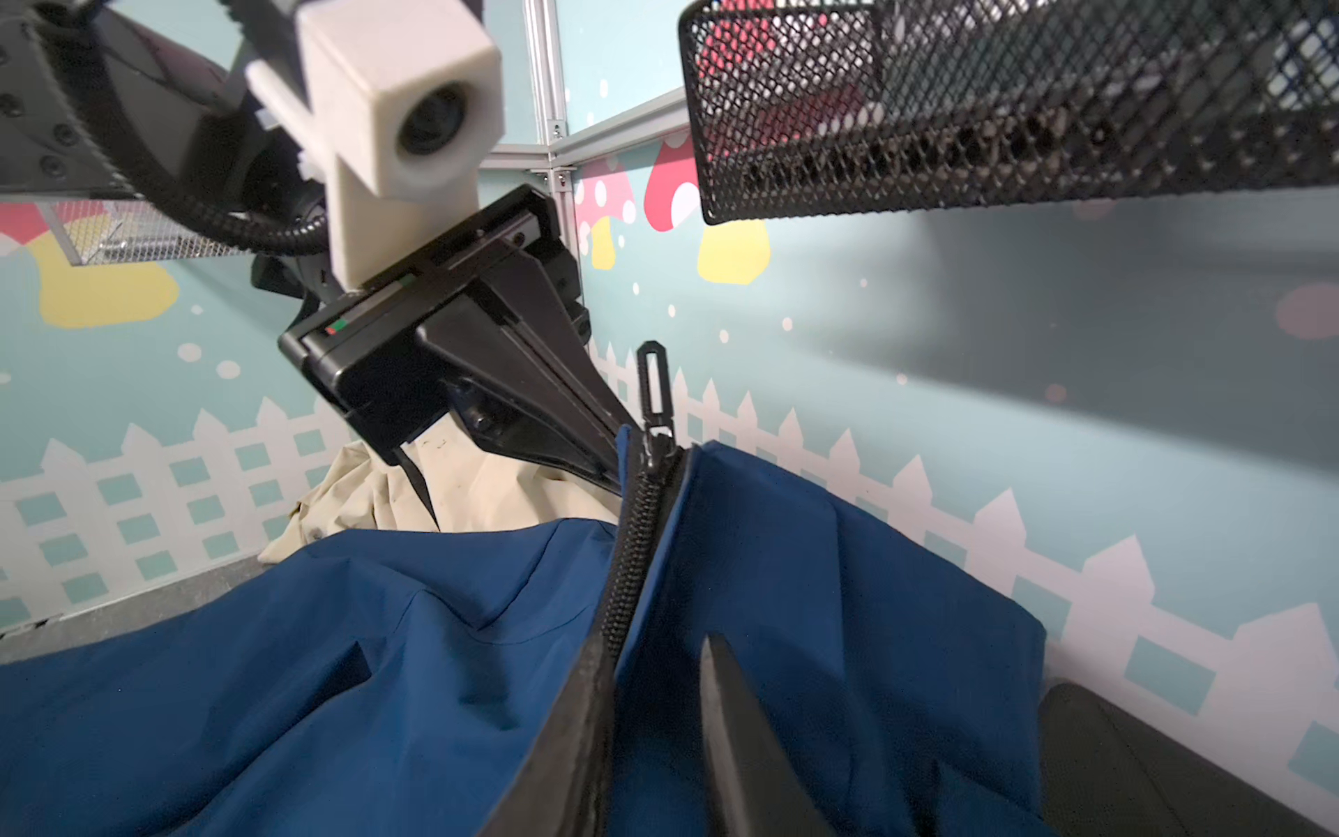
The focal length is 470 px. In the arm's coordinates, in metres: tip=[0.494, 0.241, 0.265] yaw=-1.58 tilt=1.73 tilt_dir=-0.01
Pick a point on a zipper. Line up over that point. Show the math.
Zipper: pixel (653, 457)
Spot straight below the gripper: (661, 672)
Offset right in the image ≈ -0.001 m
Offset up in the image ≈ 0.042 m
Image right, in the arm's axes = (cos(yaw), sin(yaw)) = (cos(-1.58), sin(-1.58)) = (-0.009, -1.000)
Image up, in the arm's axes = (-sin(yaw), cos(yaw)) = (1.000, -0.009)
Move = offset right × image right + offset up × image up = -0.001 × (-0.009, -1.000) + 0.042 × (1.000, -0.009) = (0.042, 0.001) m
New position = tip + move = (0.494, 0.241) + (0.042, 0.001) = (0.536, 0.242) m
Length of the move = √(0.042² + 0.001²) = 0.042 m
Lined up already (within 0.02 m)? 0.042 ≥ 0.02, so no
